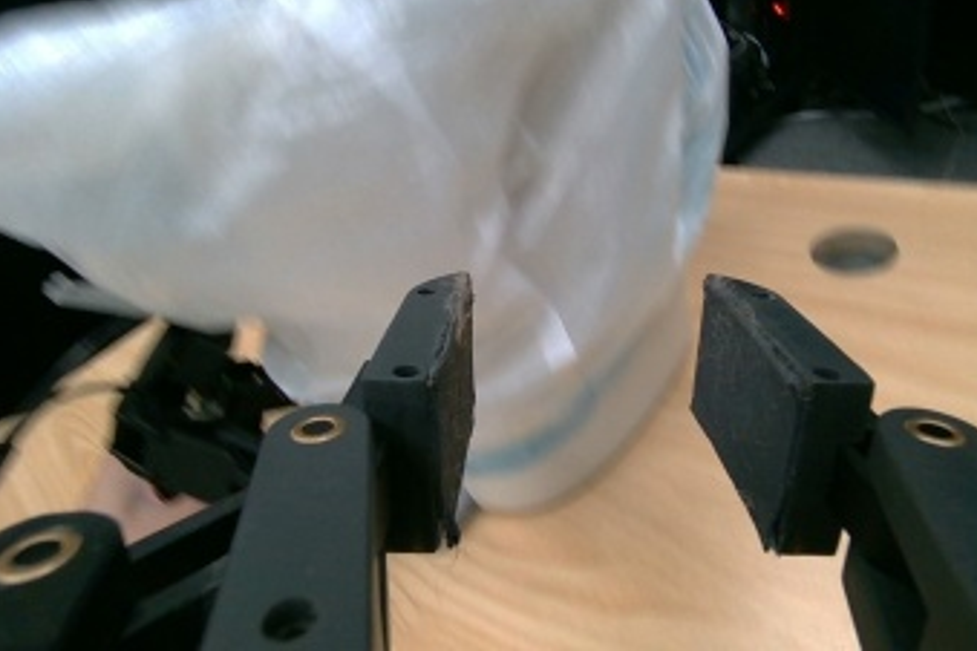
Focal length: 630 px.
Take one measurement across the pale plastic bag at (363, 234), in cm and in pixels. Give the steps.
Real size ≈ 23.7 cm
Endpoints: (12, 234), (698, 234)
Size in pixels = 698 − 12 = 686 px
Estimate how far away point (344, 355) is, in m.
0.226
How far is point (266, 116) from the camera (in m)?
0.153
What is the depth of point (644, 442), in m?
0.322
